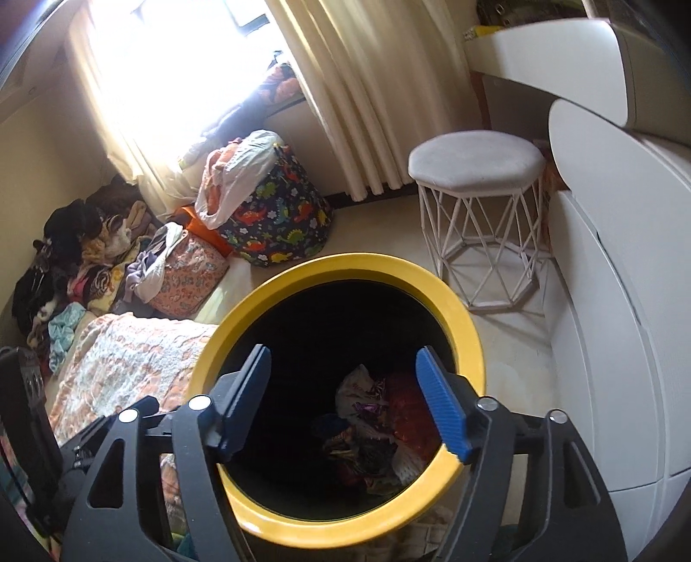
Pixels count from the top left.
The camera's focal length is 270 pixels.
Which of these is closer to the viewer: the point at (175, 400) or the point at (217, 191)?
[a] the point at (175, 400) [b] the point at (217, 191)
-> a
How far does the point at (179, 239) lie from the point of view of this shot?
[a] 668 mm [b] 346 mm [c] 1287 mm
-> c
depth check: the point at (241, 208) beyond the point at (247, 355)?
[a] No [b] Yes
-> b
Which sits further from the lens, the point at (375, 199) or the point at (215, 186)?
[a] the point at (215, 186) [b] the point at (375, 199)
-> b
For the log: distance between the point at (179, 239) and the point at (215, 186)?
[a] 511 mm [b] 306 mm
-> a
